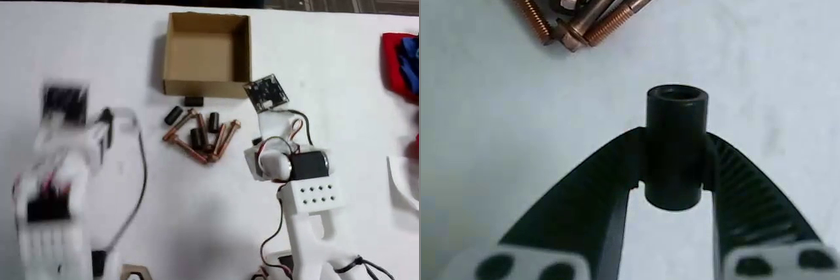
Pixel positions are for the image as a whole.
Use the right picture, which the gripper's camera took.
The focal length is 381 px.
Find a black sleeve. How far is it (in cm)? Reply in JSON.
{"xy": [675, 129], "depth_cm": 12.4}
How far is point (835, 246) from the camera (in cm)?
21.8
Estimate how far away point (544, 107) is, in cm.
20.6
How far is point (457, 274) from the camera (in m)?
0.071
